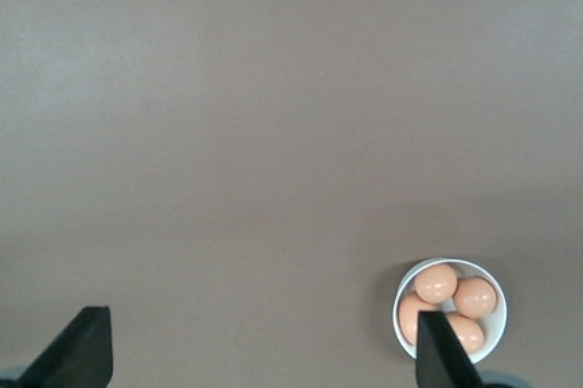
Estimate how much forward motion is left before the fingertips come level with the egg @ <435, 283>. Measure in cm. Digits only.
34.7
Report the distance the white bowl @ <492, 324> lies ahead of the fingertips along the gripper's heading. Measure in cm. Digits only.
34.9
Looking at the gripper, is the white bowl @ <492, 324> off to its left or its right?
right
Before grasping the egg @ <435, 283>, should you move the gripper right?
yes
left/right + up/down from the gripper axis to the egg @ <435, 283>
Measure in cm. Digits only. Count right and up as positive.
14.9, -13.5
